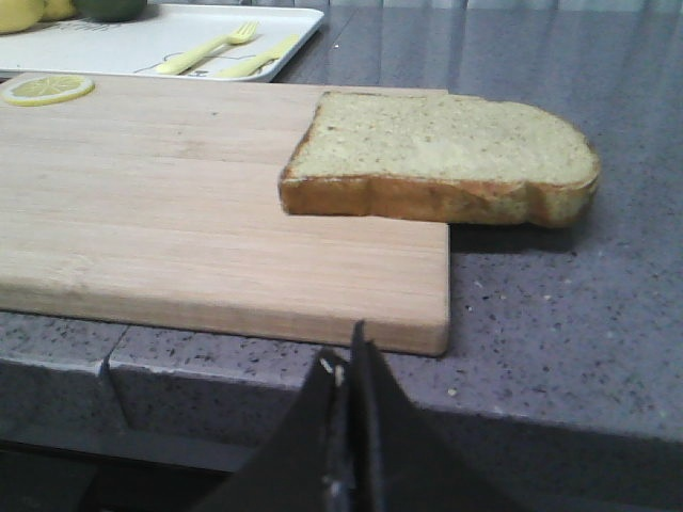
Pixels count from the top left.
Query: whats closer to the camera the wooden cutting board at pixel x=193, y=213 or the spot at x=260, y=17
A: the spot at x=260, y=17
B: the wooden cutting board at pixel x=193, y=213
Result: B: the wooden cutting board at pixel x=193, y=213
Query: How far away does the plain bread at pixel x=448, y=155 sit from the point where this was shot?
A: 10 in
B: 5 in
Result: A: 10 in
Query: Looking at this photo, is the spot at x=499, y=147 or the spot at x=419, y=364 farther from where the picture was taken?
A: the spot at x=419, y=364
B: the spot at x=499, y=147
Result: B: the spot at x=499, y=147
